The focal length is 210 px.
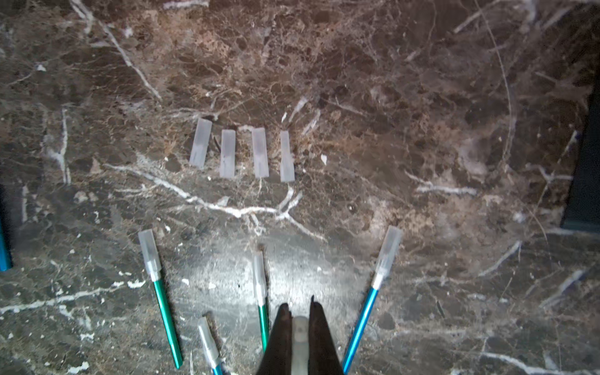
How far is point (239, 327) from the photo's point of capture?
21.8 centimetres

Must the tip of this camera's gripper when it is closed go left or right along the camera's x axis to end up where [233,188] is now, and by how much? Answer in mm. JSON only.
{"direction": "left", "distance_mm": 61}

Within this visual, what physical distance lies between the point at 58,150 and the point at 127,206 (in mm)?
91

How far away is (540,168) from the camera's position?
6.68 inches

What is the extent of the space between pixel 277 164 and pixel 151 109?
0.13m

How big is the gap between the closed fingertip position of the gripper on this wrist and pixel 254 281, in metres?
0.12

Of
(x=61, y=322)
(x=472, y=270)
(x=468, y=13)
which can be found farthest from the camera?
(x=61, y=322)

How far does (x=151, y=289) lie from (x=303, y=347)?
21.7 centimetres

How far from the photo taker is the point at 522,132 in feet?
0.55

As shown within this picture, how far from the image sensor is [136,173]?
0.689 feet

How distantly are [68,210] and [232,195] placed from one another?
18.3 cm

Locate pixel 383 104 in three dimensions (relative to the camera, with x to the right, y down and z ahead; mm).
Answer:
(74, -69, 177)

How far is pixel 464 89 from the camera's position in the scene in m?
0.17

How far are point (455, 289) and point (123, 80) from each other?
0.36 meters

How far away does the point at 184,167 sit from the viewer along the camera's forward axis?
20.4cm

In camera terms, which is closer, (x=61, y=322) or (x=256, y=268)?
(x=256, y=268)

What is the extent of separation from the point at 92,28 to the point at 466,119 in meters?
0.34

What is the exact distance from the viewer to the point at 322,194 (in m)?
0.19

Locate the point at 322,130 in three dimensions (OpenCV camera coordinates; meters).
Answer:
(0.022, -0.051, 0.185)

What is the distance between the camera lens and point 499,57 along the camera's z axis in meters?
0.16

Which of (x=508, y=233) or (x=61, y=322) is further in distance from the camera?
(x=61, y=322)

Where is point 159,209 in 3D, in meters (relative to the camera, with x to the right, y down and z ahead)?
(-0.138, 0.016, 0.212)

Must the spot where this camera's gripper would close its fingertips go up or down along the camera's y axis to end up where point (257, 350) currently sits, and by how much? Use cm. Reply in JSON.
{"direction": "down", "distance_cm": 10.3}

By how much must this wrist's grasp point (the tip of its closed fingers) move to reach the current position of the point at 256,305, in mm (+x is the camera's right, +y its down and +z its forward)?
(-41, 56, 118)

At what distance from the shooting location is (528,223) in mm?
175

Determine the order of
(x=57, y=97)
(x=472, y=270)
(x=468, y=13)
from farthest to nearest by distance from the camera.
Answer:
(x=57, y=97), (x=472, y=270), (x=468, y=13)

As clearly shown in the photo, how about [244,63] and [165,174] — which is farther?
[165,174]
